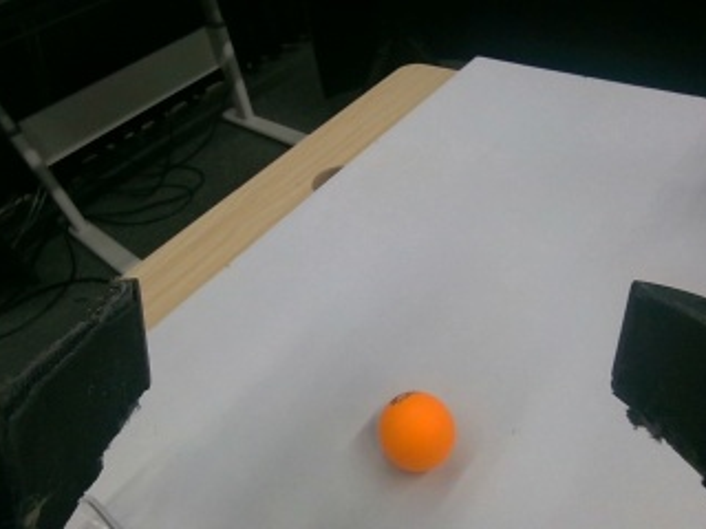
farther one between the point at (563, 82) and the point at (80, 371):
point at (563, 82)
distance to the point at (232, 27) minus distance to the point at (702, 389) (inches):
76
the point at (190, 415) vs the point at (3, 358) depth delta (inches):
10
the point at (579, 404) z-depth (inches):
11
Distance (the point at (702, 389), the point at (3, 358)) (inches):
4
